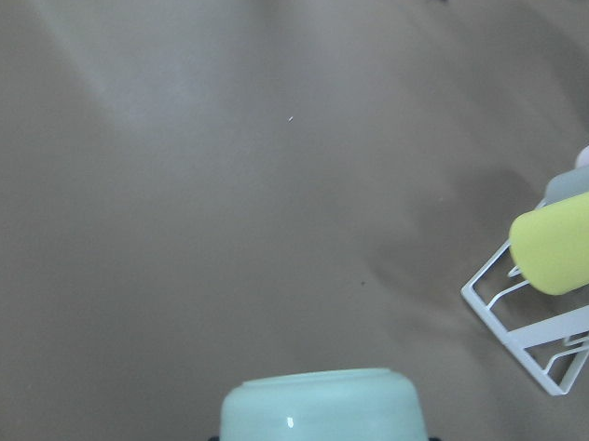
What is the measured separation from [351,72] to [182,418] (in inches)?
16.51

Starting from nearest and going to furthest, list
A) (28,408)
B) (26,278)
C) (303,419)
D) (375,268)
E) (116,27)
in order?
(303,419) → (28,408) → (26,278) → (375,268) → (116,27)

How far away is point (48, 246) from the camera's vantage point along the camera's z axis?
339 millimetres

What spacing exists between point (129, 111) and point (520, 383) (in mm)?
452

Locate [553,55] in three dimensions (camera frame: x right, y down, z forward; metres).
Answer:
(0.410, -0.262, 0.686)

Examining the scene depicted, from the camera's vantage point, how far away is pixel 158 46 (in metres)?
0.46

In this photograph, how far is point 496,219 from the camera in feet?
1.61

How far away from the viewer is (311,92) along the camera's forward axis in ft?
1.62

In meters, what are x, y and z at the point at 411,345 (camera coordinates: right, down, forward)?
(0.106, 0.113, 0.391)

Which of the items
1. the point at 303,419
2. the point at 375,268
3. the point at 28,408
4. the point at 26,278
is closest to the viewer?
the point at 303,419

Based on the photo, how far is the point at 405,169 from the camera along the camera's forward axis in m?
0.48

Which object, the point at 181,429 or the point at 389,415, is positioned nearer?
the point at 389,415

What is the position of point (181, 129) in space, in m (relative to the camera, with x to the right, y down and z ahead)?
(-0.110, -0.088, 0.422)

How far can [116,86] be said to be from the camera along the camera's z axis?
421mm

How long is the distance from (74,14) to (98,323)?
323mm

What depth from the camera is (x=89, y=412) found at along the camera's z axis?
297 mm

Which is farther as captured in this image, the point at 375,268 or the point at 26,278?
the point at 375,268

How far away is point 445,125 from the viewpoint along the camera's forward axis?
537 mm

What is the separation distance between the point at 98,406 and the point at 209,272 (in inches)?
4.96

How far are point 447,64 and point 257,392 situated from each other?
58.6cm

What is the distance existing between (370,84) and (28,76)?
1.196 feet

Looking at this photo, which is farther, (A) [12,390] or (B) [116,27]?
(B) [116,27]

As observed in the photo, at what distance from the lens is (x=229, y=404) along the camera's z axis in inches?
4.75
